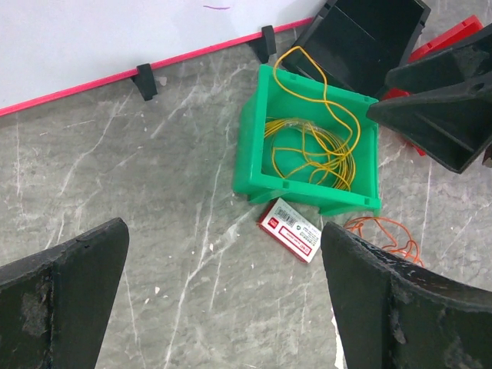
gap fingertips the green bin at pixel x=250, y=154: 159 mm
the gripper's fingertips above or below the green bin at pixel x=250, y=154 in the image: below
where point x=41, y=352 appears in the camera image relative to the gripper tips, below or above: below
